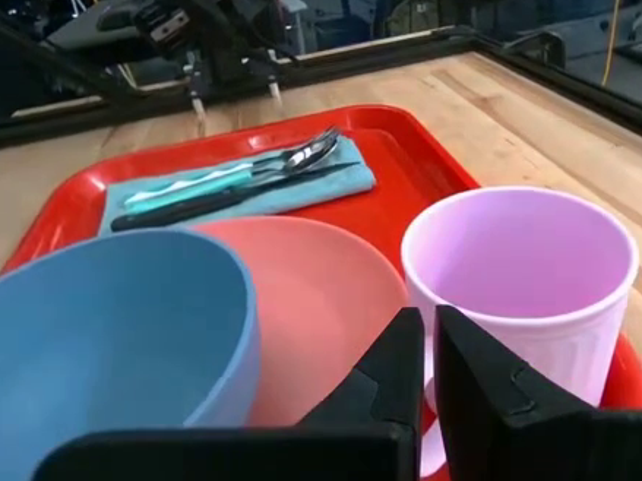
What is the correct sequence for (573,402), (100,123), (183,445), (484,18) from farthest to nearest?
(484,18)
(100,123)
(573,402)
(183,445)

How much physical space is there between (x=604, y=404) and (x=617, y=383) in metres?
0.011

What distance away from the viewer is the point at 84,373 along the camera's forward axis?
256 mm

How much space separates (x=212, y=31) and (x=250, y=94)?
169mm

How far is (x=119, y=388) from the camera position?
0.254 meters

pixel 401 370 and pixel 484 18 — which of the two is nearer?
pixel 401 370

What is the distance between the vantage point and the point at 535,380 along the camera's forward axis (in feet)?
0.211

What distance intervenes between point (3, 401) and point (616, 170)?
0.425 meters

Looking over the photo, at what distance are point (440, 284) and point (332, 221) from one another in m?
0.184

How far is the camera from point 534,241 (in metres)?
0.189

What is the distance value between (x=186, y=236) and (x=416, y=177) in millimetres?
233

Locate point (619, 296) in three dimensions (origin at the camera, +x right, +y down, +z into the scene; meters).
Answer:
(0.088, 0.016, 0.129)

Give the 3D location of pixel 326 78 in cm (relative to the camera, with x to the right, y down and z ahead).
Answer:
(1.0, -23.9, 70.3)

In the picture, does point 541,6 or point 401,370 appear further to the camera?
point 541,6

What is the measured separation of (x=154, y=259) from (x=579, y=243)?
7.81 inches

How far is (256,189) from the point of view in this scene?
0.430m

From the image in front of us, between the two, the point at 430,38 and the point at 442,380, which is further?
the point at 430,38

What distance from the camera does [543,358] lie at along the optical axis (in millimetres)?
135

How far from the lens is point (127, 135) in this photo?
25.43 inches

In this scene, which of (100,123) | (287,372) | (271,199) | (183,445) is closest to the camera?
(183,445)

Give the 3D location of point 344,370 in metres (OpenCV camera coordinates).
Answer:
(0.012, 0.066, 0.239)

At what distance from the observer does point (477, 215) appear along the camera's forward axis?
195 millimetres

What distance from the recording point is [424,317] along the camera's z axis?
0.483 ft
